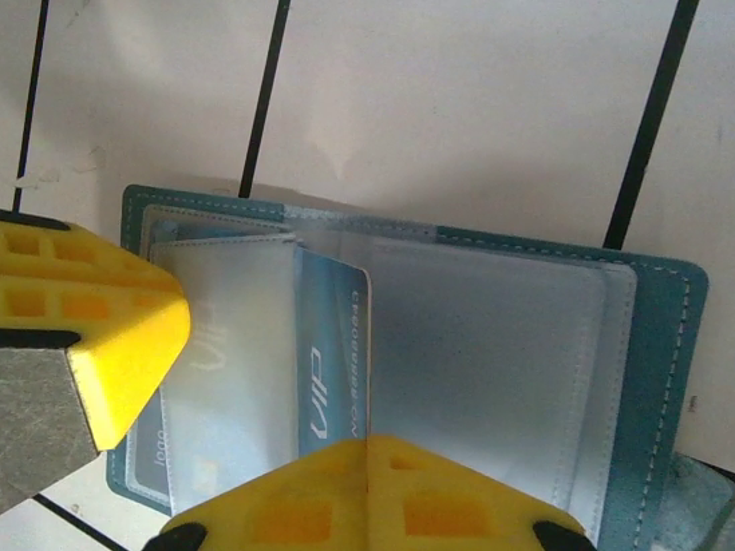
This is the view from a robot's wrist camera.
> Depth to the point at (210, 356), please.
Around 152mm
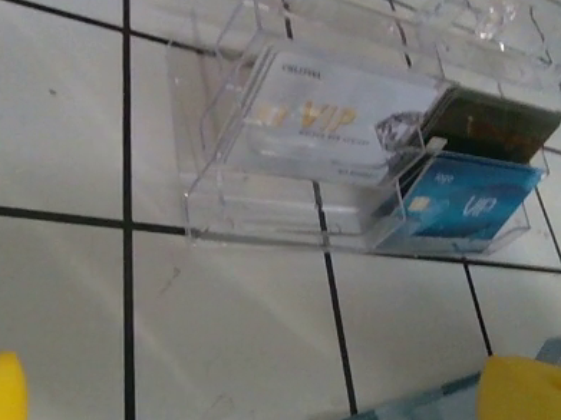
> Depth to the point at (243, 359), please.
Around 229mm
